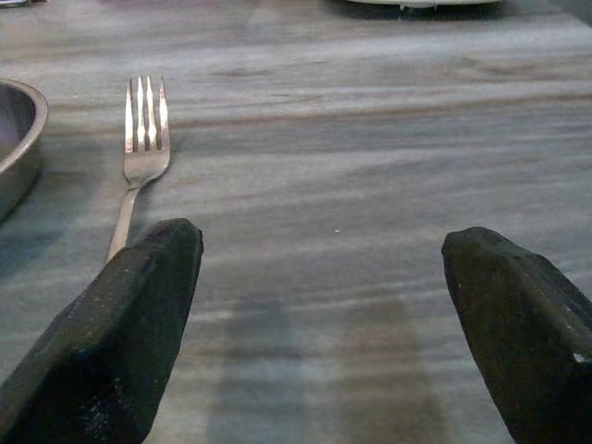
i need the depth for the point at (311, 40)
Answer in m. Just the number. 0.270
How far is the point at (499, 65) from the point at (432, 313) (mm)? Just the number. 189
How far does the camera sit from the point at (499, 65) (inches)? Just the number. 9.1
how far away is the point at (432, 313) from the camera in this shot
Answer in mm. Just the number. 114
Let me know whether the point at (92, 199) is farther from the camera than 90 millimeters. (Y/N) Y.
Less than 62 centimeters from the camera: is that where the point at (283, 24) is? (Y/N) Y.
